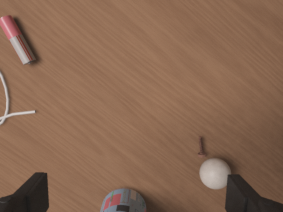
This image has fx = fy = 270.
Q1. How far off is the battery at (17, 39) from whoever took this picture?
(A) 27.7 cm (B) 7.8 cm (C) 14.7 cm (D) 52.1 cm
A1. A

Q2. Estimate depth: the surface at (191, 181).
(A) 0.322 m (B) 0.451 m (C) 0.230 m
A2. A

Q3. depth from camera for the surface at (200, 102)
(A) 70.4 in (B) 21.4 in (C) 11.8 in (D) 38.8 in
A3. C

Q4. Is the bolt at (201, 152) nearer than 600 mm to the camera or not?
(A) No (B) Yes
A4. B

